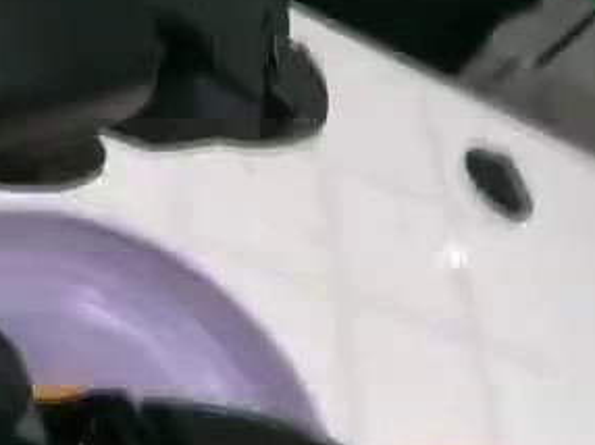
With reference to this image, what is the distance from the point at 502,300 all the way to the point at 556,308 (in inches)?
1.93

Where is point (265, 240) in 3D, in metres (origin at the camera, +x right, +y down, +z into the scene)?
(-0.016, 0.009, 0.391)

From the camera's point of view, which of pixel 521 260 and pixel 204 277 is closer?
pixel 204 277

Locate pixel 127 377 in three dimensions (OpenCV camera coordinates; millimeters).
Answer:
(-62, 57, 294)

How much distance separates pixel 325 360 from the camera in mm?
367

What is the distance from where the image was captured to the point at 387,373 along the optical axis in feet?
1.269

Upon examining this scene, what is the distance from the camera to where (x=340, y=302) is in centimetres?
39.5

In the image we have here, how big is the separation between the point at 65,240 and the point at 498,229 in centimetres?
30.6

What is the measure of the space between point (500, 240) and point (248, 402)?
0.250 m

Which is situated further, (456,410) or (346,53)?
(346,53)

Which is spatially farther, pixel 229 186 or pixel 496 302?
pixel 496 302

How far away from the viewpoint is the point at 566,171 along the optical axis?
0.617 meters

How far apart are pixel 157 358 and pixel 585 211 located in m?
0.390

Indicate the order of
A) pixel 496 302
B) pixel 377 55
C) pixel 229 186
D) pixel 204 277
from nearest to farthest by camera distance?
pixel 204 277 < pixel 229 186 < pixel 496 302 < pixel 377 55

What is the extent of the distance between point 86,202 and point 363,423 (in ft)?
0.501

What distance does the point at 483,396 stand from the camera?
41.9 centimetres

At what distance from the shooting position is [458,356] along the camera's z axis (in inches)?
16.75

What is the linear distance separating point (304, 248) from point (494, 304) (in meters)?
0.129

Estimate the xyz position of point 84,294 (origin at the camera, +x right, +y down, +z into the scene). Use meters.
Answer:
(-0.079, 0.026, 0.298)

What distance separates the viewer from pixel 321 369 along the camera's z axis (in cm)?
36.3

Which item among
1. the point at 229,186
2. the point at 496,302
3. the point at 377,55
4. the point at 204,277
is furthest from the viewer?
the point at 377,55

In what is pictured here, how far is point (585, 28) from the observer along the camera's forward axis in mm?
779

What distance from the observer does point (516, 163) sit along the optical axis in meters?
0.581
